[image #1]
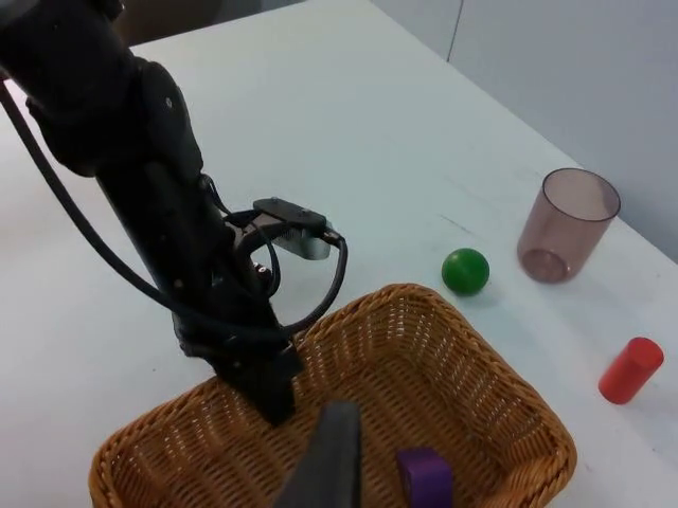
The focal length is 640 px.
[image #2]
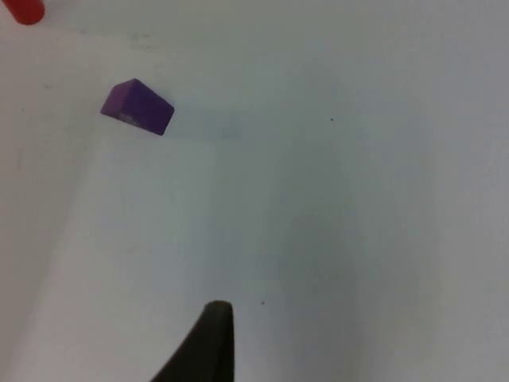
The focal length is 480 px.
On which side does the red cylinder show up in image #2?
Left
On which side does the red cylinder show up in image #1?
Right
